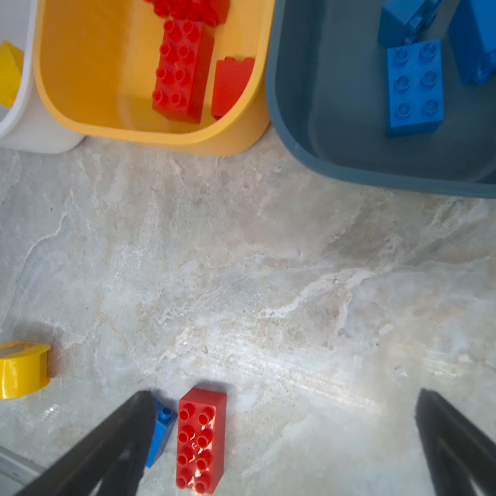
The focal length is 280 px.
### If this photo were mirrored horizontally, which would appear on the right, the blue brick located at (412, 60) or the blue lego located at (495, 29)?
The blue brick.

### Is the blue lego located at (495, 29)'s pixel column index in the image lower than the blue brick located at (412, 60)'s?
No.

